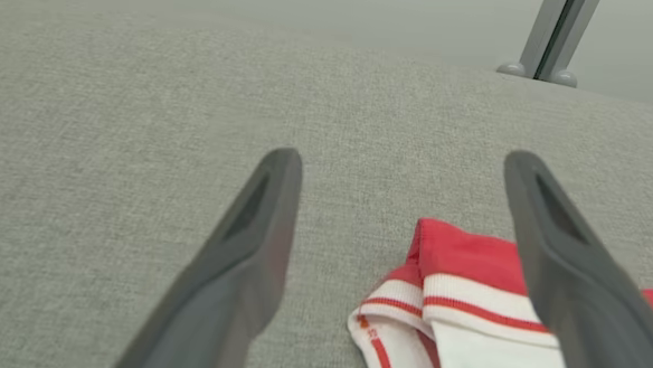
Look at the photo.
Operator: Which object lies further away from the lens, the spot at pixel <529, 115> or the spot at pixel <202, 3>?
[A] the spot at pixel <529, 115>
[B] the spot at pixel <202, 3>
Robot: [B] the spot at pixel <202, 3>
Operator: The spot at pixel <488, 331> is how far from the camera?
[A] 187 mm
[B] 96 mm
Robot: [A] 187 mm
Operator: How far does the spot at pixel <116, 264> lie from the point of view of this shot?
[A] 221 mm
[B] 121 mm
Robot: [A] 221 mm
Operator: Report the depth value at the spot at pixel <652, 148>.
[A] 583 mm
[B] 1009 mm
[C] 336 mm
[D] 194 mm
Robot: [C] 336 mm
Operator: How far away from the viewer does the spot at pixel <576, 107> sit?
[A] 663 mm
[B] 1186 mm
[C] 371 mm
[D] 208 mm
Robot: [C] 371 mm
